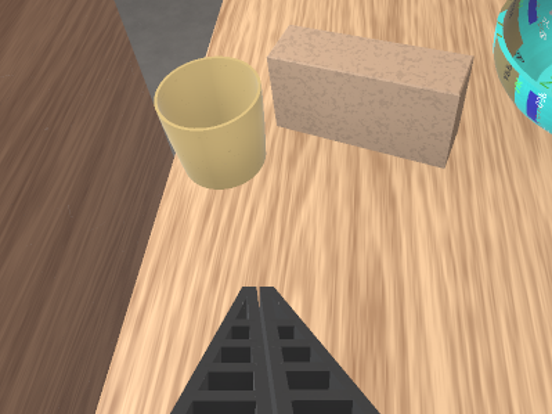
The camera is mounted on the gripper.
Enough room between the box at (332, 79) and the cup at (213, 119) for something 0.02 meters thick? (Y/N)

N.

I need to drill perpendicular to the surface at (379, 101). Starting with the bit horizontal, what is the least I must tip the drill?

0°.

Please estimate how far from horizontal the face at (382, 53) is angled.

0°.

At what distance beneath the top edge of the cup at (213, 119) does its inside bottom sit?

0.05 meters.

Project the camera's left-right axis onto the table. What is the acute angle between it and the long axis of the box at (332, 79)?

25°.

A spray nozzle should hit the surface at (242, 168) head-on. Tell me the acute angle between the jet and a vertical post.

85°.

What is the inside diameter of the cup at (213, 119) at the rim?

0.06 meters.

